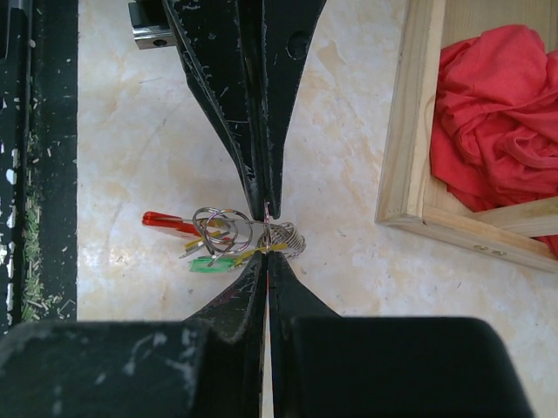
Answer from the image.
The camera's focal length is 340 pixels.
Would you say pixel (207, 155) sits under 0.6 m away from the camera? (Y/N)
Y.

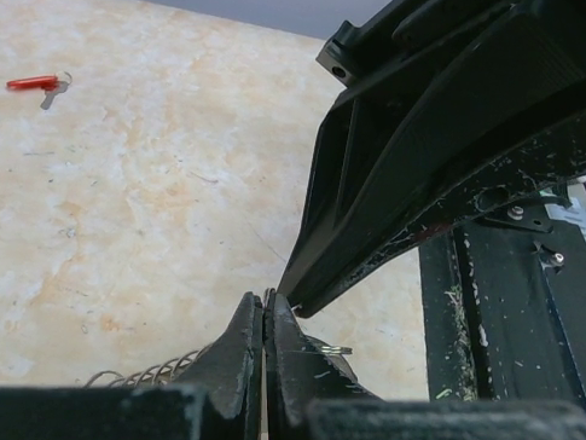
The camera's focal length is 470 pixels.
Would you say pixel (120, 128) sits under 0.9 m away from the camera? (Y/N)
Y.

